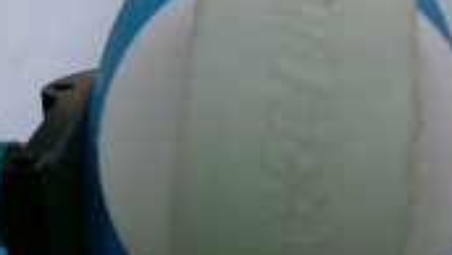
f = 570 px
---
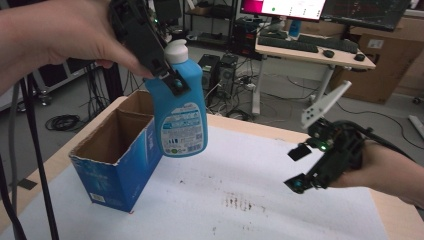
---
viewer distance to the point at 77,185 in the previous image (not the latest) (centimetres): 8.7
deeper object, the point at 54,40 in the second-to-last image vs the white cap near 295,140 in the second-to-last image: point at 54,40 in the second-to-last image
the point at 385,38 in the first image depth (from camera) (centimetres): 6.4
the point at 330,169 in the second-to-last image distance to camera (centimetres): 6.3
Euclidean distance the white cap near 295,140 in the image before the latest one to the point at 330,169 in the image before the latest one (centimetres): 0.5
